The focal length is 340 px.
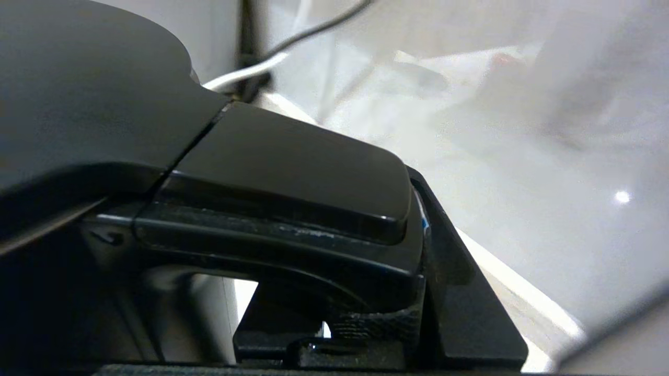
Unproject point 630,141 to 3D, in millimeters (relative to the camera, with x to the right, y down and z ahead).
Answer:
(221, -36, 251)

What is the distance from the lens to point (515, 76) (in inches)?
11.29

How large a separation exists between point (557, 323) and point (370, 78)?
0.323 m

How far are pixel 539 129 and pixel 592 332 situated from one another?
0.664ft

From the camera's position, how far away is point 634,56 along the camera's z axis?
231mm

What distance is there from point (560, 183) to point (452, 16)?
178mm

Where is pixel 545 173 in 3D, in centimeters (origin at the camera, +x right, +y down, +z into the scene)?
(18.9, -1.4, 30.0)

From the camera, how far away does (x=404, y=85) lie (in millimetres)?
371

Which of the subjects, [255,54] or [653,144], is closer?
[653,144]

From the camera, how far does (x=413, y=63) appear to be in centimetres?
35.2

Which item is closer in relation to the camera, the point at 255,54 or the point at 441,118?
the point at 441,118

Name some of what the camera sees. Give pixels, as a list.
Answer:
- kettle (156, 156)

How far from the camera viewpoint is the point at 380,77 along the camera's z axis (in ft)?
1.272

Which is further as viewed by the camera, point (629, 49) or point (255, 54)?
point (255, 54)

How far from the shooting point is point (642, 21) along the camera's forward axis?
221mm

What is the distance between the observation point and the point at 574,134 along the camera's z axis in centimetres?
27.3

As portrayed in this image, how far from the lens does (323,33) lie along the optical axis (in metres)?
0.417

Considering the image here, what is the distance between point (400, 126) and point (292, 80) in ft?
0.623
